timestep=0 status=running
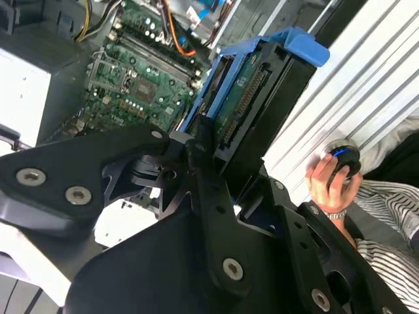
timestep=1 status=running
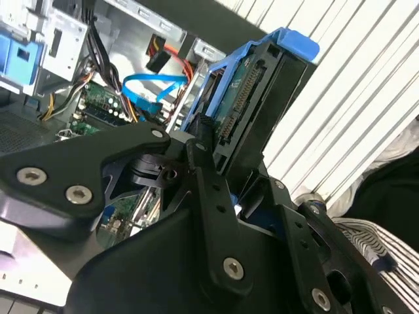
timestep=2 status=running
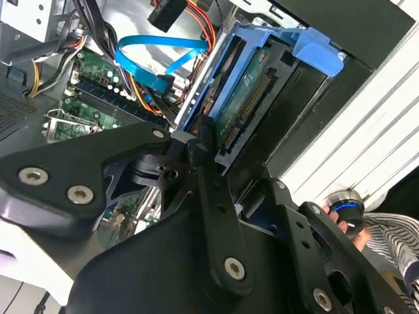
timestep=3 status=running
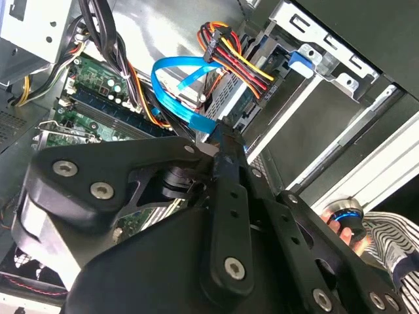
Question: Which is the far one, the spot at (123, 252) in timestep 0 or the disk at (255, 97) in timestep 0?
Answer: the disk at (255, 97) in timestep 0

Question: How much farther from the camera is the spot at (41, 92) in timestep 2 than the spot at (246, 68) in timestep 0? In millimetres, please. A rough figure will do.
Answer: 236 millimetres

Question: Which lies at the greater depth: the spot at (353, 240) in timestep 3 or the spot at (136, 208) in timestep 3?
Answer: the spot at (353, 240) in timestep 3

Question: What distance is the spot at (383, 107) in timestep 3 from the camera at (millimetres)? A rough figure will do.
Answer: approximately 174 millimetres

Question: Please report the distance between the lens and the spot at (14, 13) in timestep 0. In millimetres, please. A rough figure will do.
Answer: approximately 287 millimetres

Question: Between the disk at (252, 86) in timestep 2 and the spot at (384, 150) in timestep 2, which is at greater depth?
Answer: the spot at (384, 150) in timestep 2

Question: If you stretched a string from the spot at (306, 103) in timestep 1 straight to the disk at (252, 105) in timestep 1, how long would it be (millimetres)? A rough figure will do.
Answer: approximately 374 millimetres

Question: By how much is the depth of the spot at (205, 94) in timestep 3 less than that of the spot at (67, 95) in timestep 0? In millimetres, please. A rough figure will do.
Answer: 138 millimetres

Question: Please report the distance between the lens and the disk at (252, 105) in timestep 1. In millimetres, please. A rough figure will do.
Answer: approximately 121 millimetres

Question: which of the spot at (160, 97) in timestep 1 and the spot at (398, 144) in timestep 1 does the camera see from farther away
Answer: the spot at (398, 144) in timestep 1

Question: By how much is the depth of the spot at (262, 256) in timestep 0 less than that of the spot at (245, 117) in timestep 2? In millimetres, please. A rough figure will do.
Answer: 39 millimetres

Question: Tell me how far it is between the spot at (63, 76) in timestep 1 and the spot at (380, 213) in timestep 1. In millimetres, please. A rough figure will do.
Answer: approximately 789 millimetres

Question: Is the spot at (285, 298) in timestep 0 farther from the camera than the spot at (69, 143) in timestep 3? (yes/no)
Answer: no

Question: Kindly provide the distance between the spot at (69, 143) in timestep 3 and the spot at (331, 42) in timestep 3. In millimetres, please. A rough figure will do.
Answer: approximately 341 millimetres

